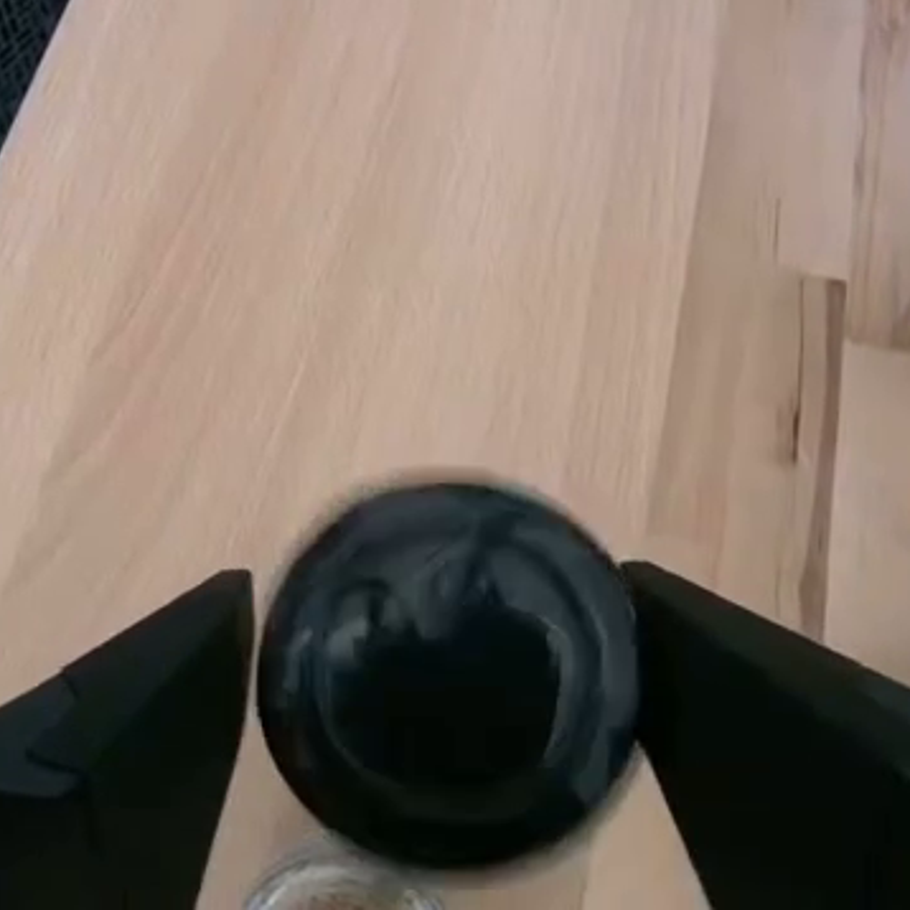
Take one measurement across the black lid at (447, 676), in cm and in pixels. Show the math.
Physical size ≈ 4.1 cm
Opposite edges: (258, 676), (636, 676)
Size in the image = 636 − 258 = 378 px
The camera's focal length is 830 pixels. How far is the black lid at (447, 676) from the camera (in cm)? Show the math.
Depth = focal length × physical size ÷ size in the image = 830 × 4.1 ÷ 378 = 9.0 cm
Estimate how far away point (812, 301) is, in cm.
38.2
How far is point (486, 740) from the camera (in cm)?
8.5
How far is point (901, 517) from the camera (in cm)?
35.1
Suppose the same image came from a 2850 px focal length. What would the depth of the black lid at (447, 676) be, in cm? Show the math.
Depth = focal length × physical size ÷ size in the image = 2850 × 4.1 ÷ 378 = 30.9 cm
